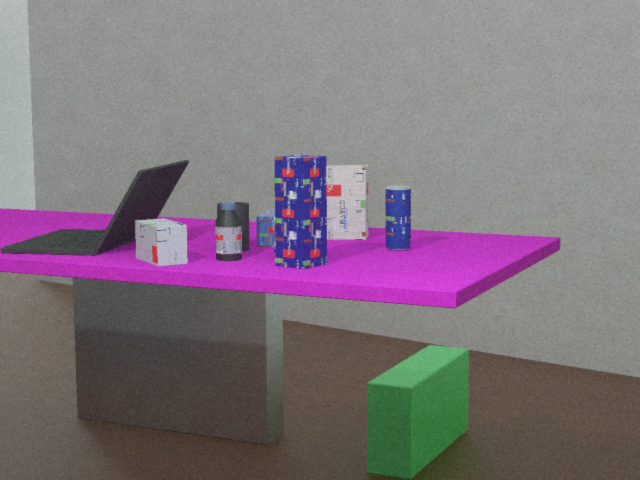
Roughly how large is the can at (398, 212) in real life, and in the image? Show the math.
Real size ≈ 13.6 cm
Endpoints: (398, 185), (398, 250)
Size in pixels = 250 - 185 = 65 px
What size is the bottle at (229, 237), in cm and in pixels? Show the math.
Real size ≈ 11.5 cm
Endpoints: (229, 202), (229, 260)
Size in pixels = 260 - 202 = 58 px
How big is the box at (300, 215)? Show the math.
Real size ≈ 21.5 cm
Endpoints: (300, 155), (300, 268)
Size in pixels = 268 - 155 = 113 px
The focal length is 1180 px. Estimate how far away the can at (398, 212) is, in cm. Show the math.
Distance = focal length · real size / size in pixels = 1180 · 13.6 / 65 = 246.9 cm
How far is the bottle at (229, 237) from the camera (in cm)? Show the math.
Distance = focal length · real size / size in pixels = 1180 · 11.5 / 58 = 234.0 cm
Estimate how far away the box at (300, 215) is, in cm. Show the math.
Distance = focal length · real size / size in pixels = 1180 · 21.5 / 113 = 224.5 cm
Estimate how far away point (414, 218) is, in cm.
568.3
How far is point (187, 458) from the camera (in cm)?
401.0
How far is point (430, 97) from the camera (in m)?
5.55
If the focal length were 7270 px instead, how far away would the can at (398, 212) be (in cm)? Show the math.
Distance = focal length · real size / size in pixels = 7270 · 13.6 / 65 = 1521.1 cm
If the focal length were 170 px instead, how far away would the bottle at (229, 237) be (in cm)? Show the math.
Distance = focal length · real size / size in pixels = 170 · 11.5 / 58 = 33.7 cm
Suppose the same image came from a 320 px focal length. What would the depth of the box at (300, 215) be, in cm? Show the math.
Distance = focal length · real size / size in pixels = 320 · 21.5 / 113 = 60.9 cm
